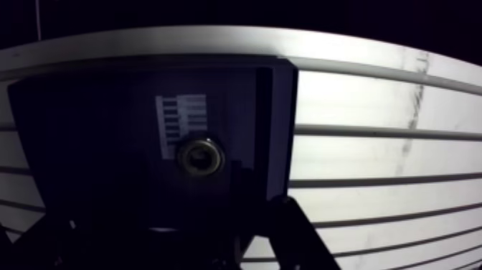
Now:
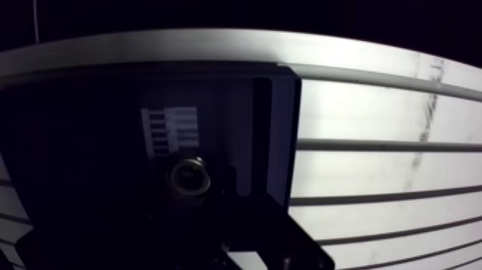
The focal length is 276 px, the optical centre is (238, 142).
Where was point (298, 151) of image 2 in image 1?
[295, 136]
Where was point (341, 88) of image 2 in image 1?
[335, 79]
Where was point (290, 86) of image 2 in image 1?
[289, 75]
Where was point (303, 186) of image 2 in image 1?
[301, 169]
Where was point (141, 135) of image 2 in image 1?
[155, 120]
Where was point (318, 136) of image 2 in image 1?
[314, 121]
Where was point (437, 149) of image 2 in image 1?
[426, 137]
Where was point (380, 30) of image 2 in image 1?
[369, 27]
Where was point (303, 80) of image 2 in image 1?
[300, 71]
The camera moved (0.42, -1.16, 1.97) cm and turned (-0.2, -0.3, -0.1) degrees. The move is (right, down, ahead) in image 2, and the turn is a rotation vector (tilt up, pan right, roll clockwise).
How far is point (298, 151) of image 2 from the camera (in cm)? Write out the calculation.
Match in image 1: (295, 136)
Lens distortion: small
Without the rotation = (295, 136) rotated by (0.2, 0.3, 0.1) degrees = (297, 135)
Parallax in y = 135 - 151 = -16 px
Pixels from centre = 135 - 142 = -7 px
Depth = (focal length × move down - pixels from centre × move ahead) / parallax = (276 × (-1.16) - (-7) × 1.97) / (-16) = (-320.16 - (-13.79)) / (-16) = -306.37 / (-16) = 19.1 cm
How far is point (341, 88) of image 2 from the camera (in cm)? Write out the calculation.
Match in image 1: (335, 79)
Lens distortion: too large to triangulate
Depth by eye ≈ 16.6 cm
